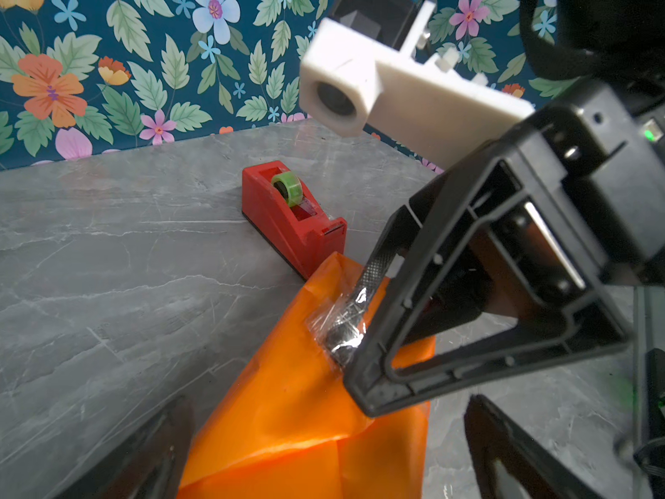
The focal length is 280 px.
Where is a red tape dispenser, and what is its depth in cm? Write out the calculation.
Pixel: (289, 216)
Opposite edges: (265, 237), (311, 194)
Size in the image = √((311 − 265)² + (237 − 194)²) = 63 px
Actual size ≈ 7.9 cm
Depth = focal length × actual size ÷ size in the image = 280 × 7.9 ÷ 63 = 35.1 cm
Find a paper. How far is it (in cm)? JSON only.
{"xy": [294, 410], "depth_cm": 11.3}
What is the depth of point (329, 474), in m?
0.105
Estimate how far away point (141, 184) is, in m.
0.394
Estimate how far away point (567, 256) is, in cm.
8.1
